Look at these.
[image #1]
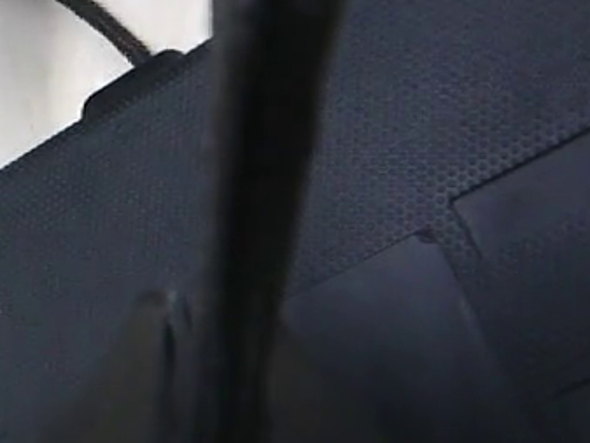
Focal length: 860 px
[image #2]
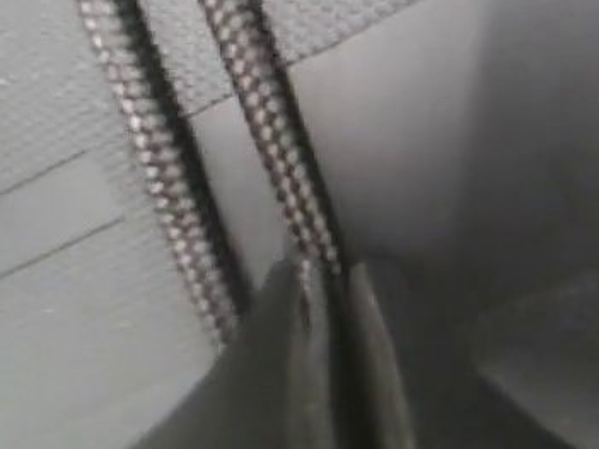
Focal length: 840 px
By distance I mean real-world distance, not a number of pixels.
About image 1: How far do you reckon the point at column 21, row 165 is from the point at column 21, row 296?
0.030 m
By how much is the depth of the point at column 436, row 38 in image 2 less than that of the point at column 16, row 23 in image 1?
0.178 m
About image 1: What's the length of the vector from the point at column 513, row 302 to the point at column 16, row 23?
0.204 m
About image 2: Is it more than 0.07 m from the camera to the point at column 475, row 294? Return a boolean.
true
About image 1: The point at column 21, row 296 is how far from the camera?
0.188 m
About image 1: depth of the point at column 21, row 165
0.194 m
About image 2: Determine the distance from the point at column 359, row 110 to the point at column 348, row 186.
0.011 m
